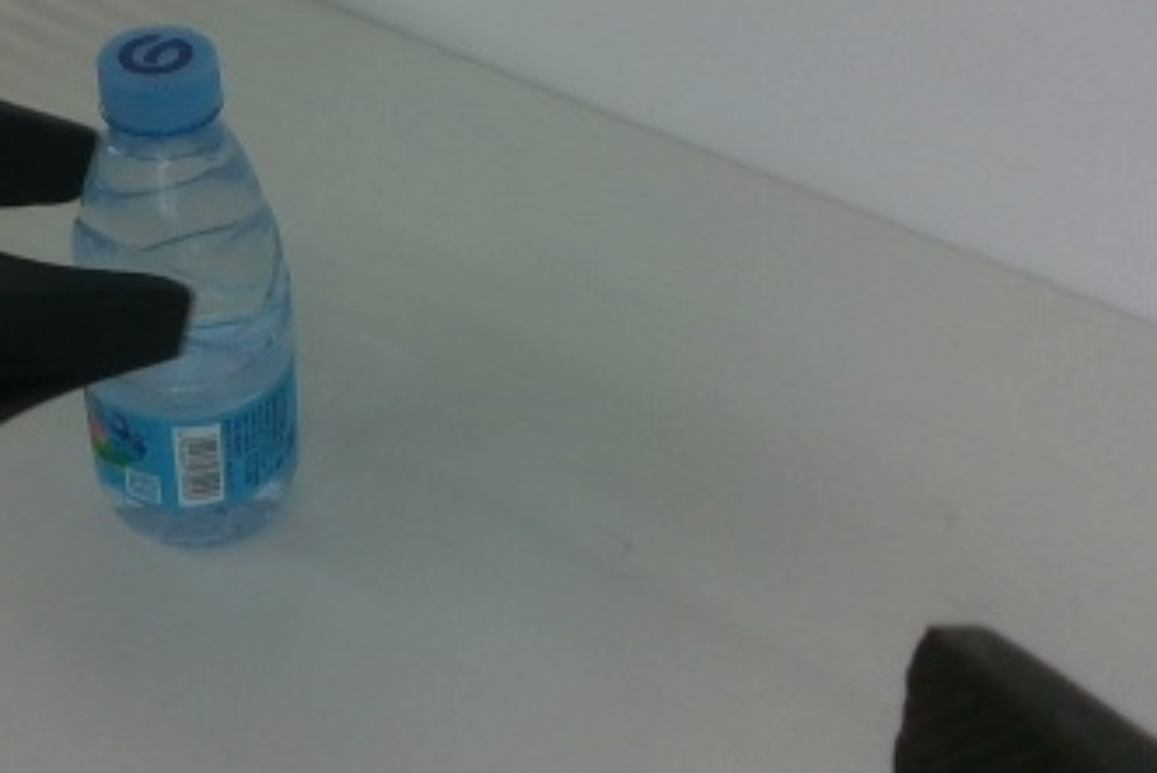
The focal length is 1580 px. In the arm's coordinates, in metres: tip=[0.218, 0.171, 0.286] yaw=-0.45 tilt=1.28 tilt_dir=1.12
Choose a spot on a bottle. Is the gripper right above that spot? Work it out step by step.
Bottle: at (190, 421)
Spot straight below the gripper: below the picture
Gap right in the picture ~ -0.051 m
Gap up in the picture ~ 0.267 m
Picture right, in the arm's axes = (cos(yaw), sin(yaw)) = (cos(-0.45), sin(-0.45)) = (0.900, -0.435)
Picture up, in the arm's axes = (-sin(yaw), cos(yaw)) = (0.435, 0.900)
Move = gap right * picture right + gap up * picture up = -0.051 * (0.900, -0.435) + 0.267 * (0.435, 0.900) = (0.070, 0.262) m
Goal = tip + move = (0.218, 0.171) + (0.070, 0.262) = (0.288, 0.433) m
Length of the move = sqrt(0.070**2 + 0.262**2) = 0.271 m
Lined up (within 0.02 m)? 0.271 >= 0.02, so no
